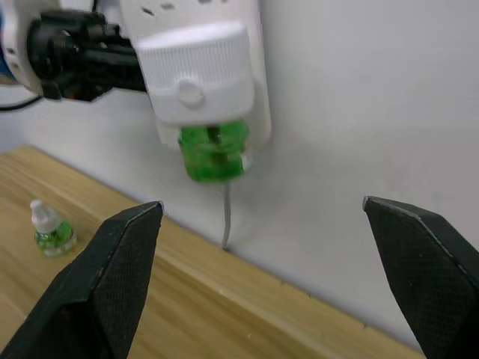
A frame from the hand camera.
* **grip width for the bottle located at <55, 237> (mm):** 43
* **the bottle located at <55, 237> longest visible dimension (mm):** 65
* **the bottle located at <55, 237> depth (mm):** 383
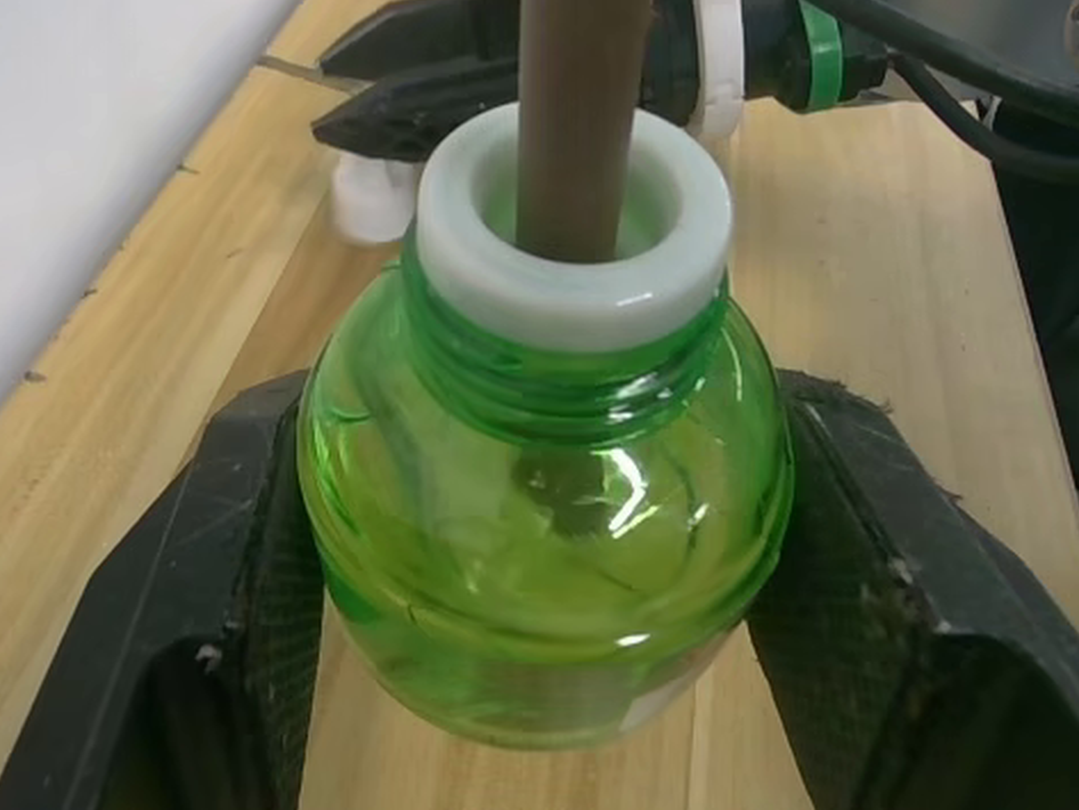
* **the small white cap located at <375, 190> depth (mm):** 280
